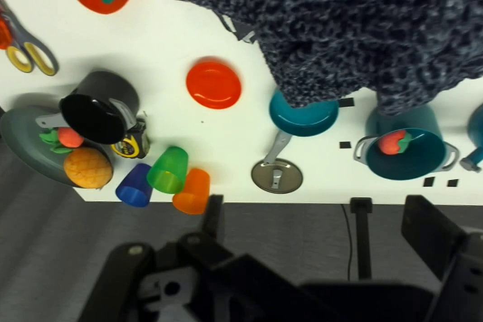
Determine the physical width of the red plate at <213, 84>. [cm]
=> 9.4 centimetres
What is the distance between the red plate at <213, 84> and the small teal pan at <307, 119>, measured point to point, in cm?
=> 17.5 centimetres
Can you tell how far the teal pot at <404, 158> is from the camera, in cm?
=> 55.5 centimetres
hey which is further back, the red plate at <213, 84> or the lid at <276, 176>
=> the lid
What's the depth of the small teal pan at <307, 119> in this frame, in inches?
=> 23.0 inches
